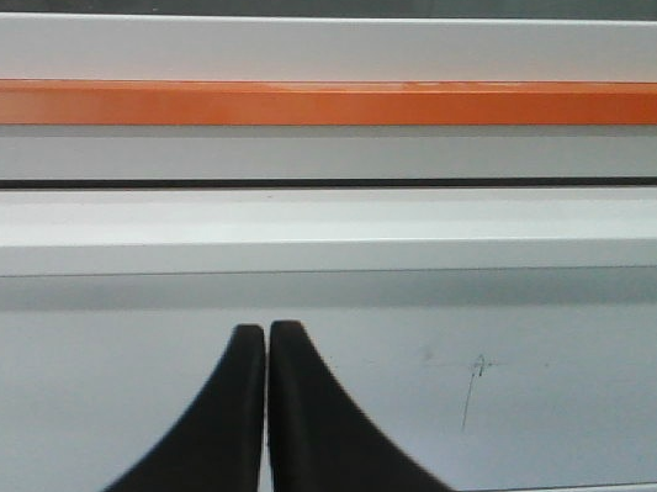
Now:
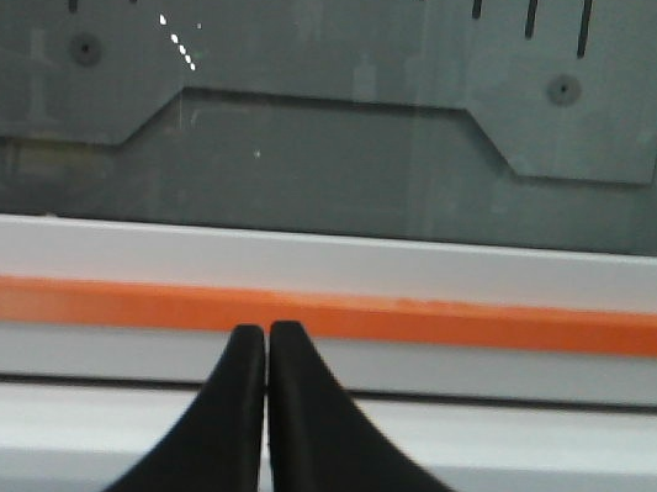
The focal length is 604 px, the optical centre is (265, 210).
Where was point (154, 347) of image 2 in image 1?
[145, 148]
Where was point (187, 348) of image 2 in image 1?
[180, 148]
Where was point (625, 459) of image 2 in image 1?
[639, 231]
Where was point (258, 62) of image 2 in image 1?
out of view
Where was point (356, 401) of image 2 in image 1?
[360, 193]
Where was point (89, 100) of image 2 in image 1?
out of view
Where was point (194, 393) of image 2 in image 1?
[191, 194]
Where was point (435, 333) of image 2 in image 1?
[444, 115]
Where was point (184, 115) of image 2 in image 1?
out of view
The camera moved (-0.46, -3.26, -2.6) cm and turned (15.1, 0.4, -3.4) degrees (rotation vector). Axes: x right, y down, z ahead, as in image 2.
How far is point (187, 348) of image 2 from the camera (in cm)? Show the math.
Match in image 1: (180, 148)
Lens distortion: small
Without the rotation = (180, 148) rotated by (-15.1, -0.4, 3.4) degrees = (174, 303)
Shift in y = 303 - 348 = -45 px
Pixels from centre = 303 - 210 = 93 px
Depth = (focal length * move down - pixels from centre * move ahead) / shift = (604 * (-3.26) - 93 * (-2.6)) / (-45) = (-1969.04 - (-241.8)) / (-45) = -1727.24 / (-45) = 38.4 cm
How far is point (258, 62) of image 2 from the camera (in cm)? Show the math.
Match in image 1: out of view, so can't triangulate
Depth ~ 105.3 cm
